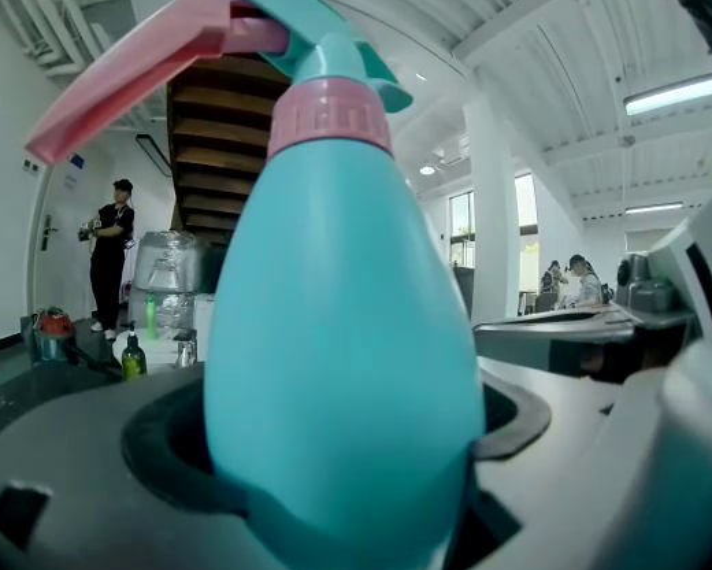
depth order the spot at (x=186, y=156) vs the spot at (x=227, y=170) - farther ... spot at (x=227, y=170)
sensor-to-spot at (x=244, y=108) distance (feet) ... 4
larger camera distance the spot at (x=525, y=167) or the spot at (x=488, y=287) ... spot at (x=525, y=167)
the spot at (x=518, y=271) depth (from camera) (feet) ... 4
the spot at (x=181, y=148) camera depth (feet) ... 4
the spot at (x=525, y=167) ↔ the spot at (x=244, y=108) distance (feet) ... 25
